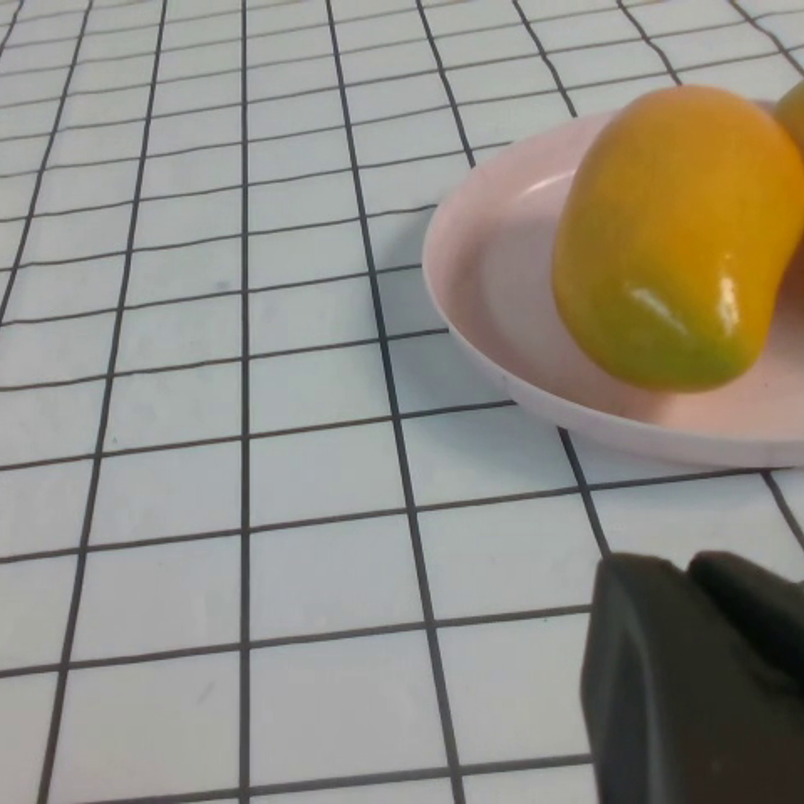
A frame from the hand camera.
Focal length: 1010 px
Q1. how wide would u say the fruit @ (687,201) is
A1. 6.1 centimetres

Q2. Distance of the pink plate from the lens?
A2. 36.0 centimetres

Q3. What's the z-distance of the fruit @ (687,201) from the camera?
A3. 26.8 centimetres

